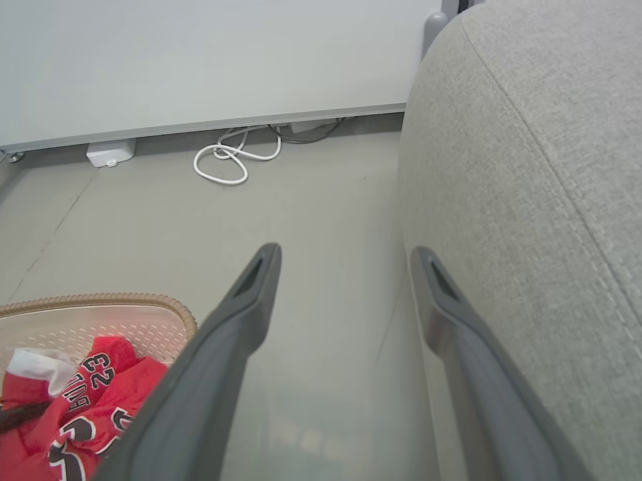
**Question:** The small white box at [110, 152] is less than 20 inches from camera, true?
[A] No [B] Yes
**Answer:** A

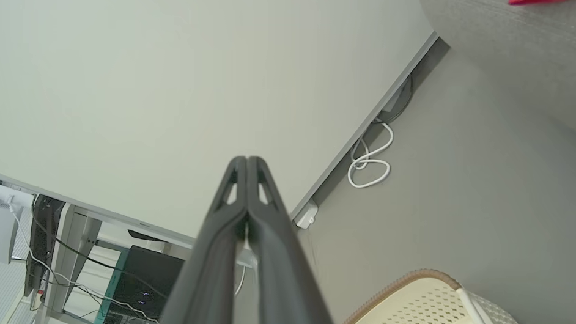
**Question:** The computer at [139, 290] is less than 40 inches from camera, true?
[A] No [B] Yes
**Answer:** A

